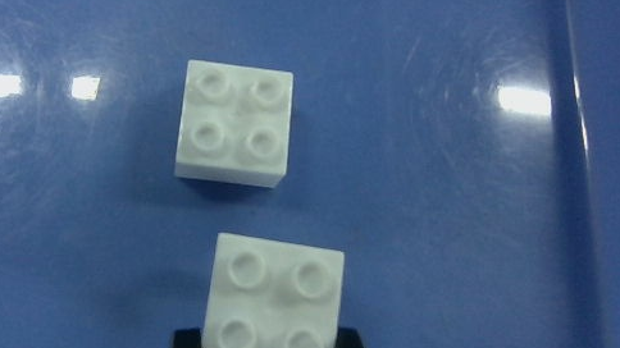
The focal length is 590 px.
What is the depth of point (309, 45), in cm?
20.2
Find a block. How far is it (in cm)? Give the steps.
Position in the image: (273, 308)
Opposite edges: (209, 298), (337, 319)
Span in the image = √((337 − 209)² + (319 − 298)²) = 130 px
Physical span ≈ 3.1 cm
Depth = focal length × physical span ÷ span in the image = 590 × 3.1 ÷ 130 = 14.1 cm
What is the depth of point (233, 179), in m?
0.182
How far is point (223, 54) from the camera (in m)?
0.198
